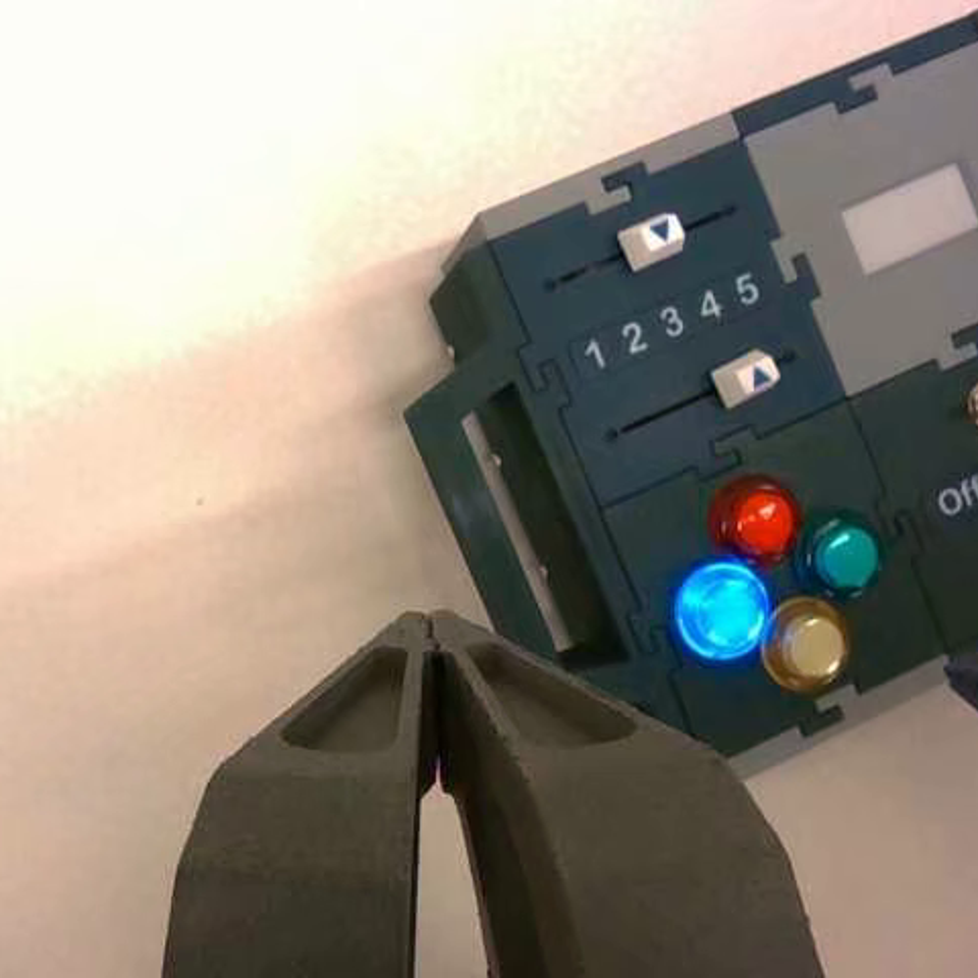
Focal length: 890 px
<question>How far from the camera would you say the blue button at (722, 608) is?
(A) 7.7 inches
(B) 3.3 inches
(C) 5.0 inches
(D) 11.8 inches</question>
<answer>D</answer>
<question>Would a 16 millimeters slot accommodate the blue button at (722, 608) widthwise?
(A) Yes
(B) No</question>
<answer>B</answer>
